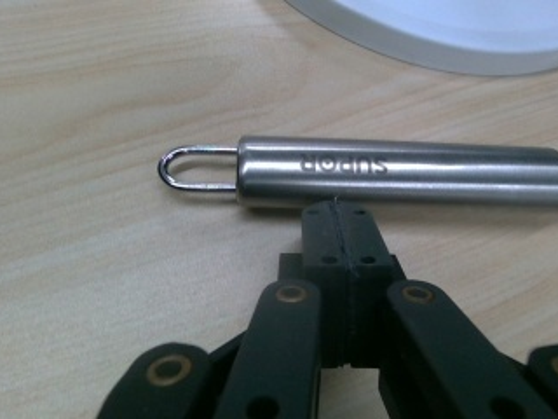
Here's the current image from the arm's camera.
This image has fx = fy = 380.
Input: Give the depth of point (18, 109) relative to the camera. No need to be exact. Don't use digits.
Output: one hundred twenty-three millimetres
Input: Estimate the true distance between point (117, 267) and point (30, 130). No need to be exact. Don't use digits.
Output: fifty-four millimetres
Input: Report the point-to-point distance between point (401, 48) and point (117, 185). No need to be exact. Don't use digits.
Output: one hundred eleven millimetres
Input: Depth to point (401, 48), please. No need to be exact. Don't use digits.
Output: one hundred forty millimetres
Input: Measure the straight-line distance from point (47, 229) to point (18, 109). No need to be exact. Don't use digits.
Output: forty-three millimetres
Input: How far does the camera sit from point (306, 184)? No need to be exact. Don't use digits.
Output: one hundred nine millimetres
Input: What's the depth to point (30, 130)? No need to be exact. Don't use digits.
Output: one hundred twenty-one millimetres
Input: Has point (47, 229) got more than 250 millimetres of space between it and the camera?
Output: no
